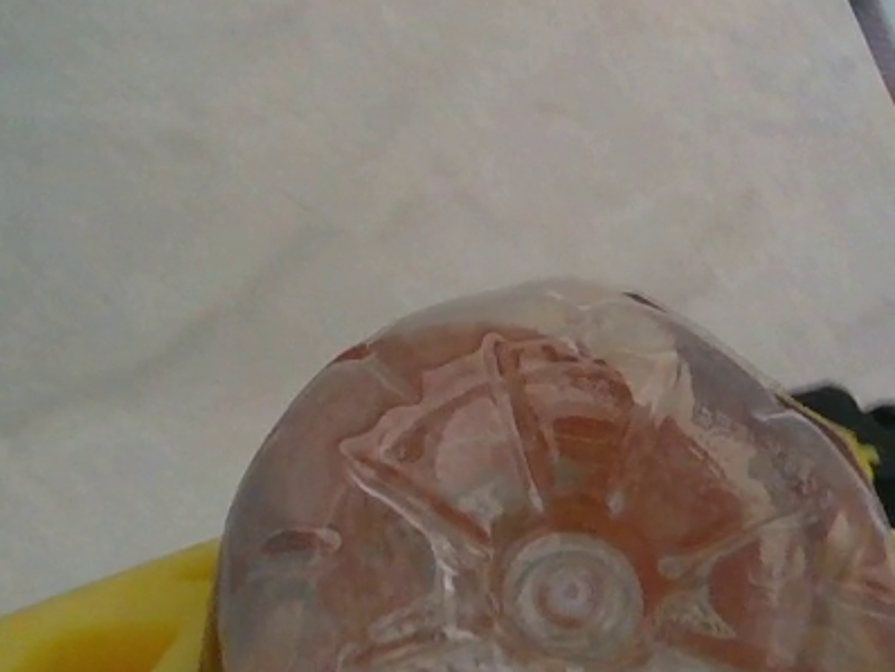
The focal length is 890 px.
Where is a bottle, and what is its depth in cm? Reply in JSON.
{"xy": [536, 538], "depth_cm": 6.5}
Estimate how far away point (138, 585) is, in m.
0.075
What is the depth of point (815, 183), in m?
0.714
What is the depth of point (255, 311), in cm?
42.1
